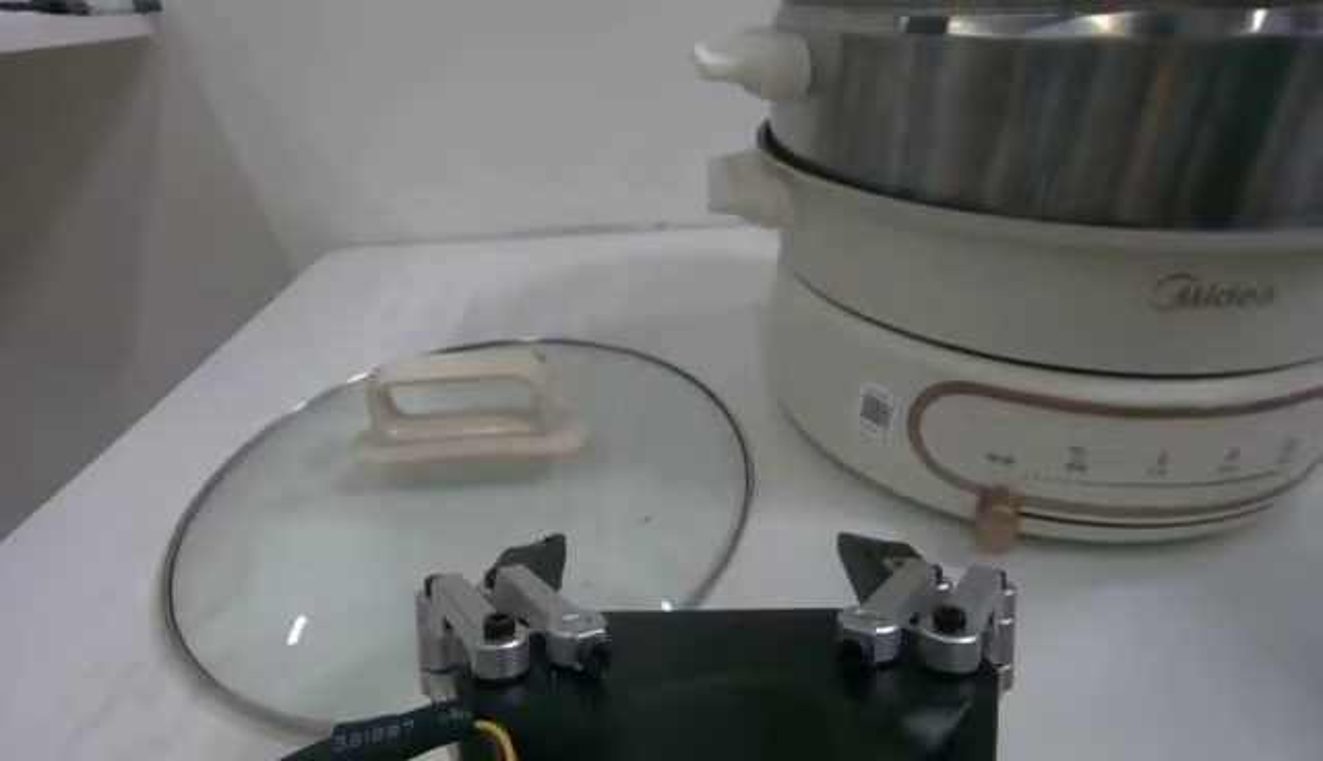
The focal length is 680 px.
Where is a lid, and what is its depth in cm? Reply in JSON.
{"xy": [488, 447], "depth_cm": 33.8}
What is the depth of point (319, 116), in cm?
61.1
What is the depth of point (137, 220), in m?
0.65
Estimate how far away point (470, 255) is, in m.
0.64
